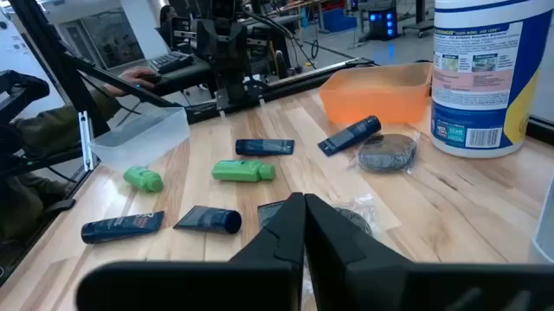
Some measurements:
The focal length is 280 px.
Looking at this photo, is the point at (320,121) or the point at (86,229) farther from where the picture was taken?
point at (320,121)
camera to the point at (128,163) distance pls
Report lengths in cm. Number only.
56.4
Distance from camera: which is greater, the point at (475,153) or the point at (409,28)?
point at (409,28)
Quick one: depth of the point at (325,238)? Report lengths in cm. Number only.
7.2
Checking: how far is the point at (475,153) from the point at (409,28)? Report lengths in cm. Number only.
497.7
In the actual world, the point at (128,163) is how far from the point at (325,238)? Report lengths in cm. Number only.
58.2
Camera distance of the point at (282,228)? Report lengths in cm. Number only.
7.4
